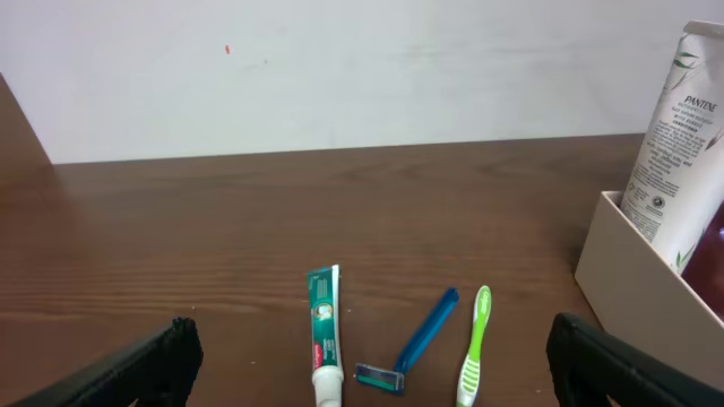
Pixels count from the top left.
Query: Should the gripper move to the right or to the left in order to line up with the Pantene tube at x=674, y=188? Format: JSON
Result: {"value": "right"}
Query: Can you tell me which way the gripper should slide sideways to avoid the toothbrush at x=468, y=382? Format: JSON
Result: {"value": "left"}
